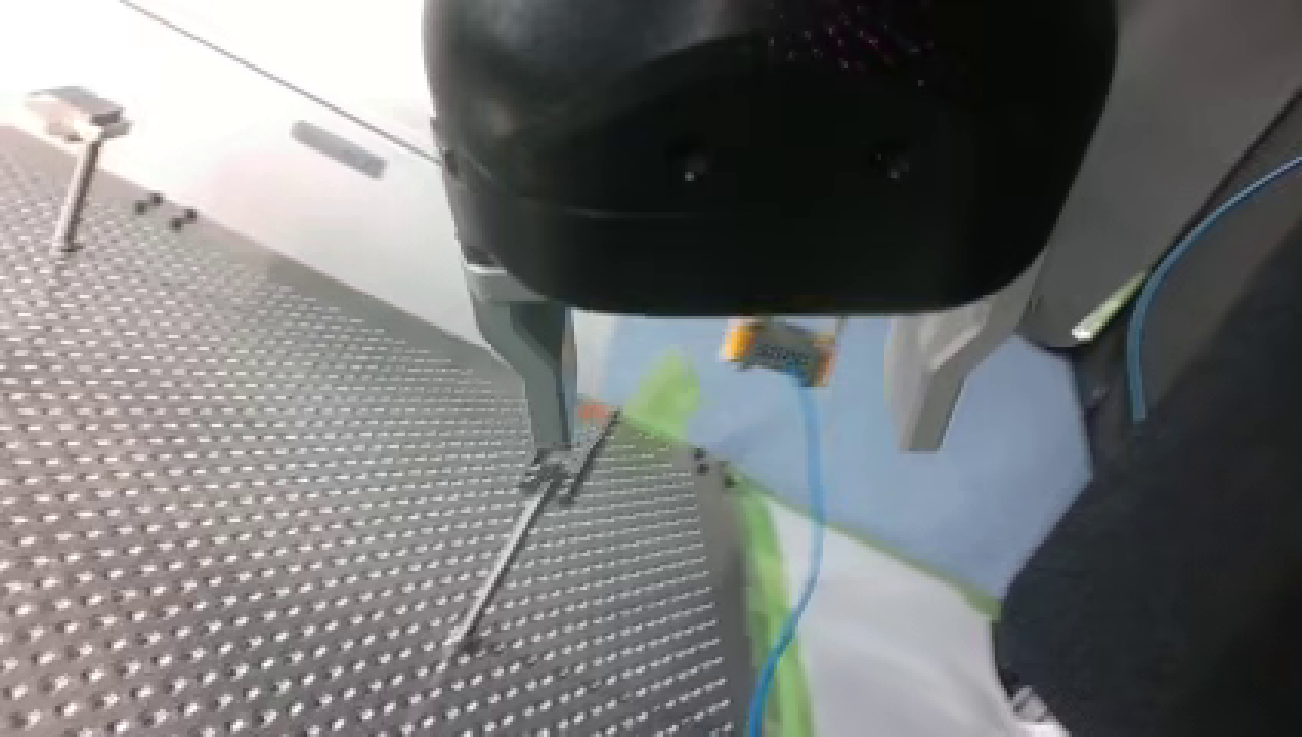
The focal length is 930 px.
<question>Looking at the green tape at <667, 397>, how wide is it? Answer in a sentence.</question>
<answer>Edge to edge, the green tape at <667, 397> spans 6.0 cm.</answer>
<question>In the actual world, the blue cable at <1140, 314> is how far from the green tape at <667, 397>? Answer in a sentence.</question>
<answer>The green tape at <667, 397> lies at a distance from the blue cable at <1140, 314> of about 75.2 cm.</answer>
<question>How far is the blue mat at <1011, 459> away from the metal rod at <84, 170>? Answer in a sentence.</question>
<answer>Going straight from the blue mat at <1011, 459> to the metal rod at <84, 170> covers 105.4 cm.</answer>
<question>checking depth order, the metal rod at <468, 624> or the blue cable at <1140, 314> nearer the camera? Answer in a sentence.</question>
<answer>Measured from the camera, the closer of the metal rod at <468, 624> and the blue cable at <1140, 314> is the metal rod.</answer>
